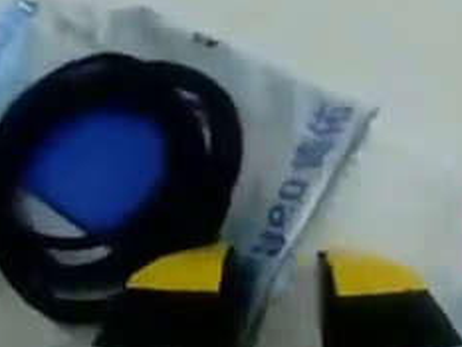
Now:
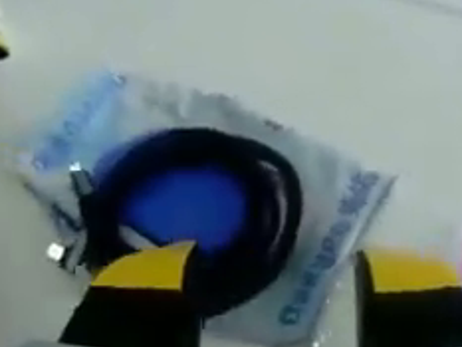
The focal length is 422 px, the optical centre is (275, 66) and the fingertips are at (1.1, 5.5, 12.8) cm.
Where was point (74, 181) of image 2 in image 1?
out of view
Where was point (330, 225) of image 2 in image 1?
[282, 182]
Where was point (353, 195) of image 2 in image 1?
[317, 137]
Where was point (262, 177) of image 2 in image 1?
[183, 111]
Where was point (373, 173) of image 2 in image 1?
[345, 105]
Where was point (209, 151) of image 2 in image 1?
[121, 84]
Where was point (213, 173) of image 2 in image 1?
[128, 113]
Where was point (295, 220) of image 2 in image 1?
[233, 169]
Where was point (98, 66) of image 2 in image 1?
out of view
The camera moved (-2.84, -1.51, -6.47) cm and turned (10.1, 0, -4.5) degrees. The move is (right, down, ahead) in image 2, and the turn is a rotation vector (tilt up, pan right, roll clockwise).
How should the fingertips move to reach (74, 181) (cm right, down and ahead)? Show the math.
Same point in image 1: out of view, so can't triangulate
Depth ≈ 20.2 cm
Right of the camera ≈ -10.8 cm
Down from the camera ≈ 6.2 cm
Offset = (right, down, depth) − fingertips = (-10.8, 6.2, 20.2) − (1.1, 5.5, 12.8) = (-11.9, 0.7, 7.4) cm
Between the fingers? no
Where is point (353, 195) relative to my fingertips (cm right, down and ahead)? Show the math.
Same point in image 1: (317, 137)
Lens distortion: too large to triangulate
Depth ≈ 20.2 cm
Right of the camera ≈ 3.9 cm
Down from the camera ≈ 6.5 cm
Offset = (right, down, depth) − fingertips = (3.9, 6.5, 20.2) − (1.1, 5.5, 12.8) = (2.8, 1.0, 7.4) cm
Between the fingers? no
